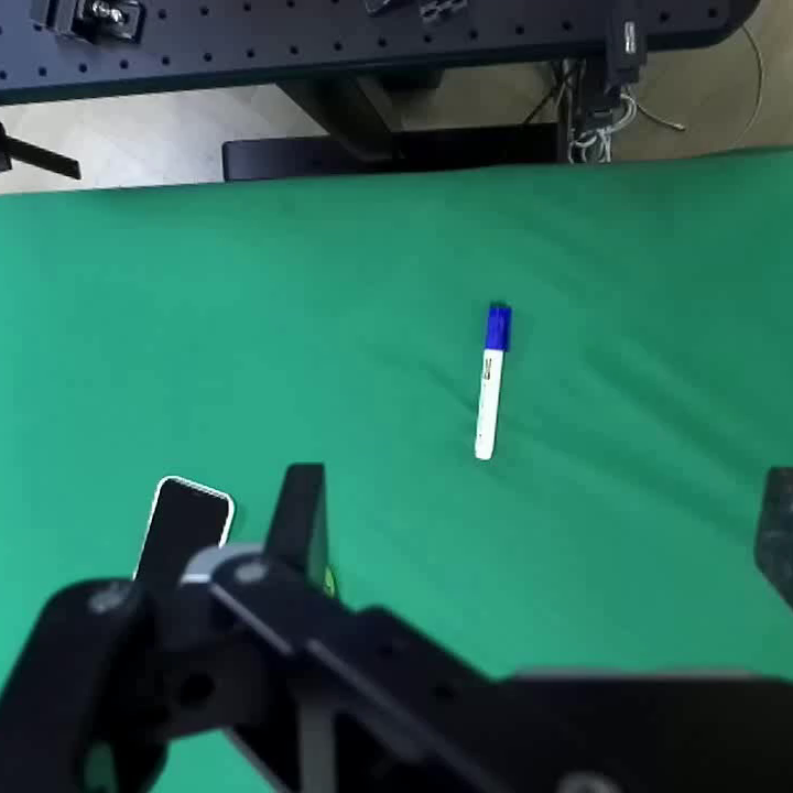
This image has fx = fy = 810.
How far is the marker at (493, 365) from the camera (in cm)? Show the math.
Real size ≈ 13.6 cm
Opposite edges: (484, 460), (500, 304)
Size in the image = √((500 − 484)² + (460 − 304)²) = 157 px
Depth = focal length × real size ÷ size in the image = 810 × 13.6 ÷ 157 = 70.2 cm
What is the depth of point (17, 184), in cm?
149.7
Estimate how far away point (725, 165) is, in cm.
65.6
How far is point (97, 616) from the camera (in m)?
0.103
